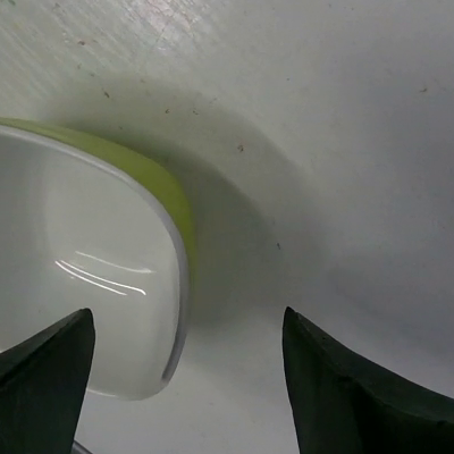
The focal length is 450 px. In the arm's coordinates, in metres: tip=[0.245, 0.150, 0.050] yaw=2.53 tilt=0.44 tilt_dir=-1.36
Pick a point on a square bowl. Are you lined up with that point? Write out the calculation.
Square bowl: at (47, 246)
Where the gripper would land: (221, 260)
Error right in the picture ~ -0.081 m
Error up in the picture ~ -0.007 m (measured in the arm's xy plane; from this camera angle, the point appears above the landing spot)
Picture right, in the arm's axes = (cos(yaw), sin(yaw)) = (cos(2.53), sin(2.53)) = (-0.819, 0.574)
Picture up, in the arm's axes = (-sin(yaw), cos(yaw)) = (-0.574, -0.819)
Move = error right * picture right + error up * picture up = -0.081 * (-0.819, 0.574) + (-0.007) * (-0.574, -0.819) = (0.070, -0.041) m
Target = tip + move = (0.245, 0.150) + (0.070, -0.041) = (0.315, 0.109) m
Distance to move = sqrt(0.070**2 + (-0.041)**2) = 0.081 m
Lined up (within 0.02 m)? 0.081 >= 0.02, so no
